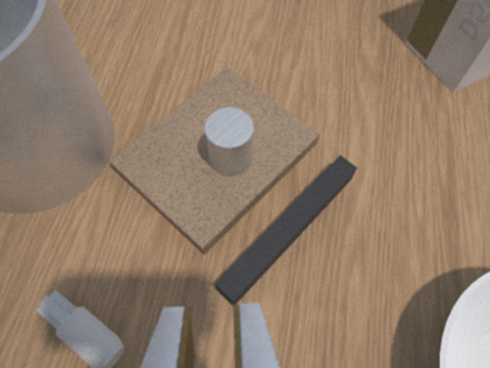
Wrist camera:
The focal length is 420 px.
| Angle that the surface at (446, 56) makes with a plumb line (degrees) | 0 |
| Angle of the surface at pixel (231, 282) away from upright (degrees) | 90 |
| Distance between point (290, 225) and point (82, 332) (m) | 0.109 |
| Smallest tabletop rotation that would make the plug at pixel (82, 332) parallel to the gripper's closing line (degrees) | 39 |
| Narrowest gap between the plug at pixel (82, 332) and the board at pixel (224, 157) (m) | 0.056 |
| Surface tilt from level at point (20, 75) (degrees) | 90 |
